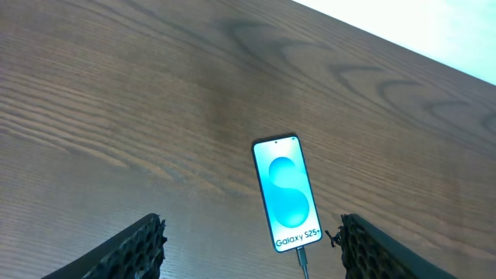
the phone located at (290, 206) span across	0.075 meters
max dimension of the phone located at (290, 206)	0.161 meters
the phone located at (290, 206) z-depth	0.360 meters
